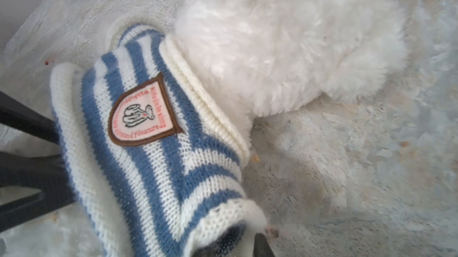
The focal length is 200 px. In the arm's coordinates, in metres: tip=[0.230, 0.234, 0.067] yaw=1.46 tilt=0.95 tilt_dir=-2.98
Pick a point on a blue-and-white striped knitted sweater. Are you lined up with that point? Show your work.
Blue-and-white striped knitted sweater: pixel (160, 193)
Spot straight below the gripper: (226, 246)
Offset right in the image ~ -0.025 m
Offset up in the image ~ 0.021 m
Image right, in the arm's axes = (cos(yaw), sin(yaw)) = (cos(1.46), sin(1.46)) = (0.111, 0.994)
Image up, in the arm's axes = (-sin(yaw), cos(yaw)) = (-0.994, 0.111)
Move = offset right * image right + offset up * image up = -0.025 * (0.111, 0.994) + 0.021 * (-0.994, 0.111) = (-0.024, -0.023) m
Goal = tip + move = (0.230, 0.234) + (-0.024, -0.023) = (0.206, 0.211) m
Length of the move = sqrt((-0.024)**2 + (-0.023)**2) = 0.033 m
Lined up (within 0.02 m)? 0.033 >= 0.02, so no
